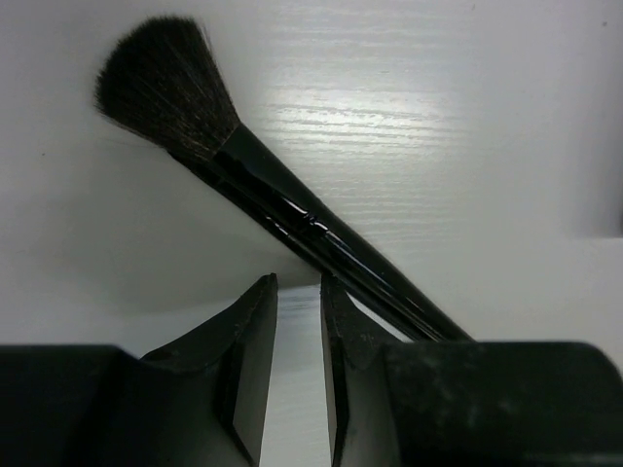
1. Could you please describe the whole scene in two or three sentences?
A brush with dark, fluffy bristles and a glossy black handle lies diagonally on a pale, shiny surface that mirrors it. Two dark gripper fingers reach in from the bottom of the view, near the handle. Part of a dark shape is also visible at the right edge.
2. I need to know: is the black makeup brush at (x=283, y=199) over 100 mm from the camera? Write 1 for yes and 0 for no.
1
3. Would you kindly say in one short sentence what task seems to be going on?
The gripper seems to be about to pick up the brush, or to have just put it down.
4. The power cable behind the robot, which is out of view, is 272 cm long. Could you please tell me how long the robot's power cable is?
272 cm long
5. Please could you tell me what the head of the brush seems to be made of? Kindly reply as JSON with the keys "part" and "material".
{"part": "brush head", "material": "soft natural or synthetic hair bristles"}
